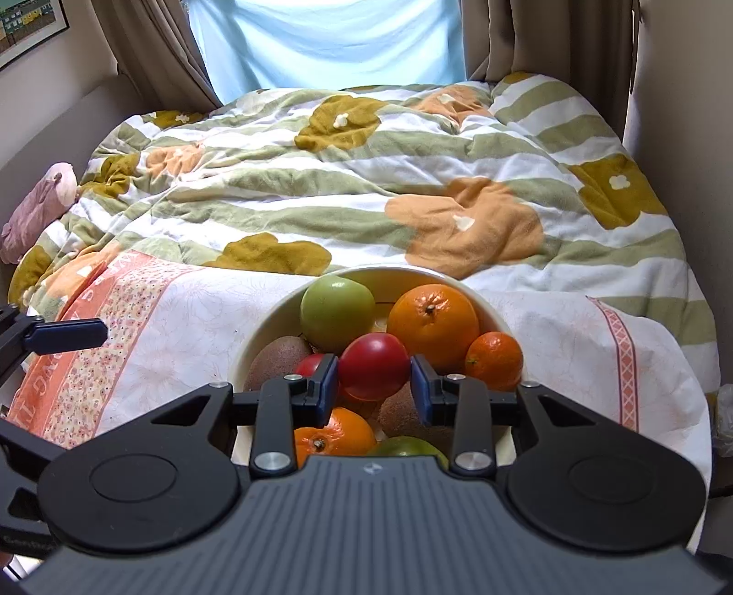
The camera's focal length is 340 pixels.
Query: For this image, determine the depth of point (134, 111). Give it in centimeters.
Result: 117.0
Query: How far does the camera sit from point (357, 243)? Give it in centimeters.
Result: 58.7
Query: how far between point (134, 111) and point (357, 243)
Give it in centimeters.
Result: 143.3
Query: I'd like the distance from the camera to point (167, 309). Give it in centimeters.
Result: 32.1
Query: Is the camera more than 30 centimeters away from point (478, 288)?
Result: Yes
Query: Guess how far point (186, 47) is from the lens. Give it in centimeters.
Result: 106.9
